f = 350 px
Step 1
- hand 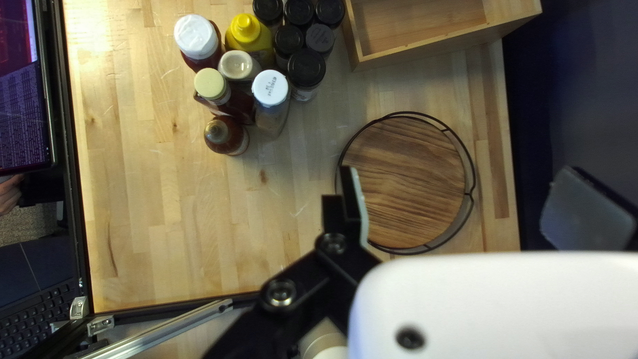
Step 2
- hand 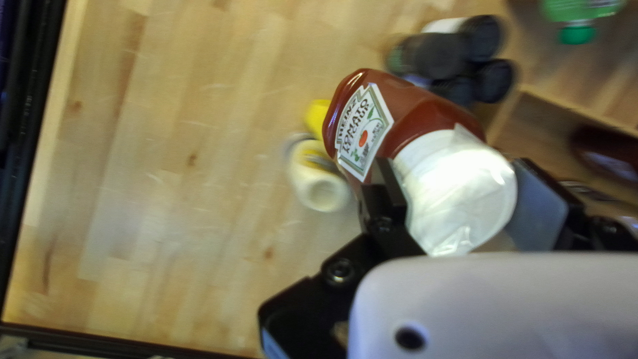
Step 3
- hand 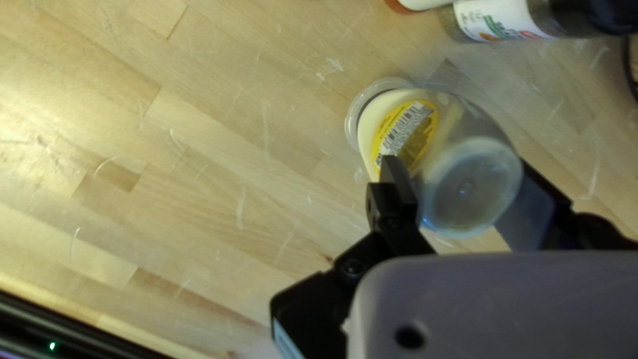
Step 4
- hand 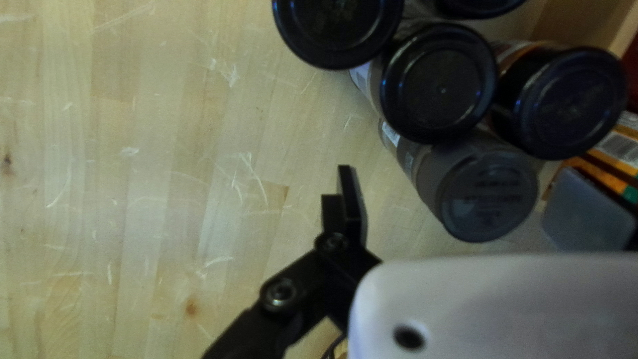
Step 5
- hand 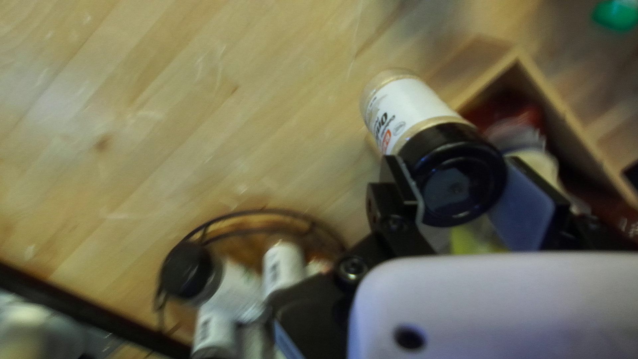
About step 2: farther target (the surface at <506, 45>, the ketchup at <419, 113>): The surface at <506, 45>.
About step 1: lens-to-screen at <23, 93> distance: 0.588 metres.
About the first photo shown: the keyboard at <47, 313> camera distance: 0.755 metres.
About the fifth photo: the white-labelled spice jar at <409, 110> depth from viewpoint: 0.175 metres.
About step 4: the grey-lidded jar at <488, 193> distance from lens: 0.142 metres.
